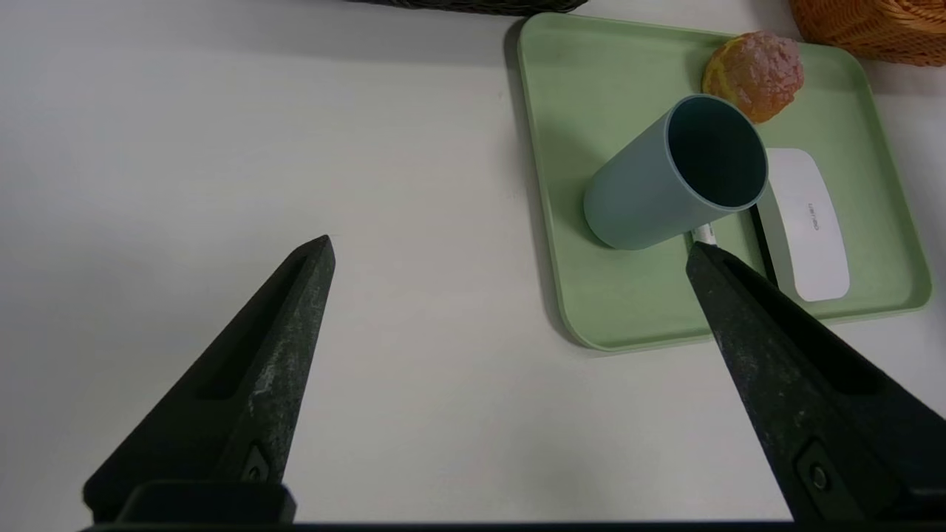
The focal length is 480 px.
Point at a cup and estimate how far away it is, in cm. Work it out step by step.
Position in the image: (665, 185)
Edge pixels: (651, 125), (693, 229)
Size in pixels = sqrt((693 - 651)^2 + (229 - 125)^2) = 112 px
Real size: about 6.7 cm
Distance = focal length * real size / size in pixels = 480 * 6.7 / 112 = 28.7 cm
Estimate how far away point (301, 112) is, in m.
0.314
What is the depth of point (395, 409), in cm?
28.5
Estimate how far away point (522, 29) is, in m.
0.368
